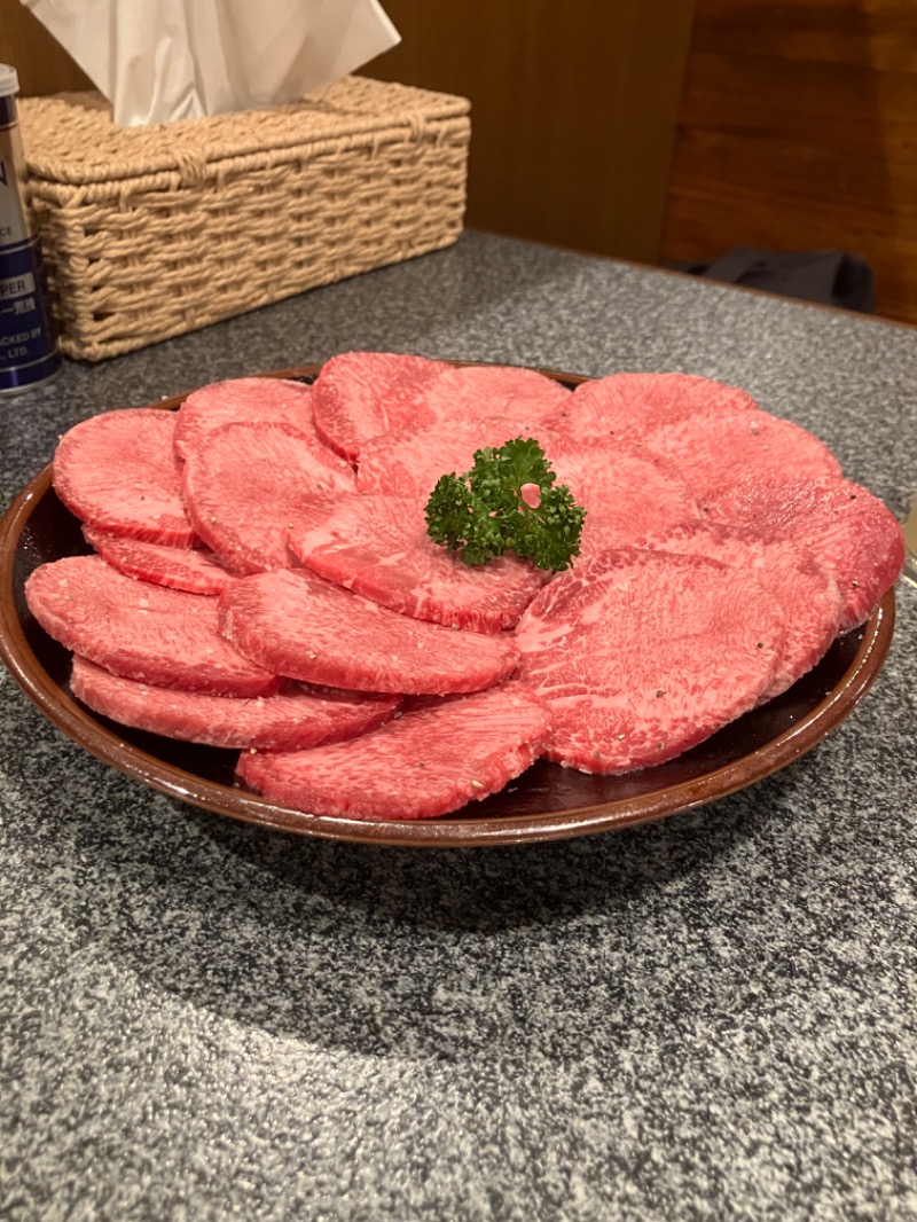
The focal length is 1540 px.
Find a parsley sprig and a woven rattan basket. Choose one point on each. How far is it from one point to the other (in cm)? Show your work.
Parsley sprig: pixel (506, 508), depth ≈ 48.5 cm
Woven rattan basket: pixel (233, 205), depth ≈ 75.0 cm
Difference in the image plane ≈ 20.6 cm
Depth difference = 75.0 - 48.5 = 26.5 cm
Distance = sqrt(difference in the image plane^2 + depth difference^2) = sqrt(20.6^2 + 26.5^2) = 33.6 cm
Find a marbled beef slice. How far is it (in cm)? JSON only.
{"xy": [413, 760], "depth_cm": 42.5}
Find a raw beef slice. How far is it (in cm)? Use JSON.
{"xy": [232, 713], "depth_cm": 43.3}
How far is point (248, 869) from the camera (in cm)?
45.9
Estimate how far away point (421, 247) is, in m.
0.915
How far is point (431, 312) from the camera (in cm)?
83.8
